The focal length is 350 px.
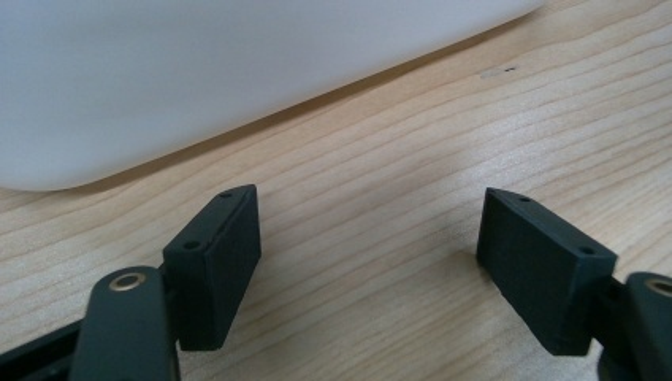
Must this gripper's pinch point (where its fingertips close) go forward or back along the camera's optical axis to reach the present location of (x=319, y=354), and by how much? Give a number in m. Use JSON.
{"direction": "back", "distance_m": 0.020}

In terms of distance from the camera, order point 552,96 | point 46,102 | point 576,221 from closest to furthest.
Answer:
point 46,102 < point 576,221 < point 552,96

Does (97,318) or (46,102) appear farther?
(46,102)

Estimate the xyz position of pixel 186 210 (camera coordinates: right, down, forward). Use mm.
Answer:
(-50, 6, 114)

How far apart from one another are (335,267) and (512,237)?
0.05 meters

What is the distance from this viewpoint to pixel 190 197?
0.382ft

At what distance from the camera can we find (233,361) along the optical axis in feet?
0.31

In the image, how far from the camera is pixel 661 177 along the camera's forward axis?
0.393ft

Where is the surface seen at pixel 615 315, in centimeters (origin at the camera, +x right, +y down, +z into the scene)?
(4.4, 2.0, 5.4)

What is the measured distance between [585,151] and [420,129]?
6.0 cm

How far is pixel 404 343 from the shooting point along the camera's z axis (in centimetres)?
9.5

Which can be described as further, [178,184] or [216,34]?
[178,184]

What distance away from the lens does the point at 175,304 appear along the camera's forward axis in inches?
2.61

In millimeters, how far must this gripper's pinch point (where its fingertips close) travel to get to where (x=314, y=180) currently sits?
21

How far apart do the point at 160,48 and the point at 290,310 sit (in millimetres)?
77

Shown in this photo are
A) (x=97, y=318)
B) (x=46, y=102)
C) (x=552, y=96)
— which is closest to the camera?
(x=97, y=318)

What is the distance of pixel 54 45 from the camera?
74mm

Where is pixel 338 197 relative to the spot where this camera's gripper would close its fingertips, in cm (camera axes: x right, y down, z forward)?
(-0.9, -0.5, 0.3)

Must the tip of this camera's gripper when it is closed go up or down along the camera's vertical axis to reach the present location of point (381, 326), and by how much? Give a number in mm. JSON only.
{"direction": "down", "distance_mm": 31}

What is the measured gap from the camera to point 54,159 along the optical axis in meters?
0.10

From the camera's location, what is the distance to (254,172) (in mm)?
121

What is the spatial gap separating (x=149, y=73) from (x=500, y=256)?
0.316 feet

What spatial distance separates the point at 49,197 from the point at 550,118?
18.4cm

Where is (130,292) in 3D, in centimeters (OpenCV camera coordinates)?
(-3.6, 1.8, 6.0)

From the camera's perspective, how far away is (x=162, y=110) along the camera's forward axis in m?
0.10

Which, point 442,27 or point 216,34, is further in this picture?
point 442,27
